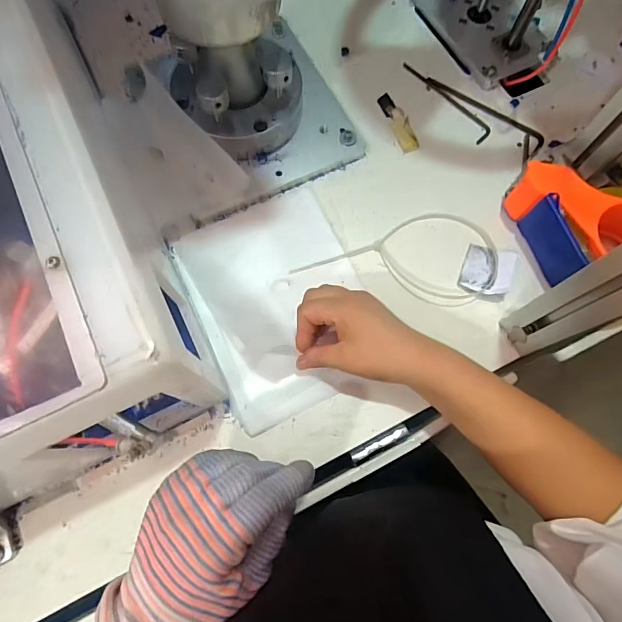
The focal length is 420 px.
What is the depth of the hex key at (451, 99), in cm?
50.1
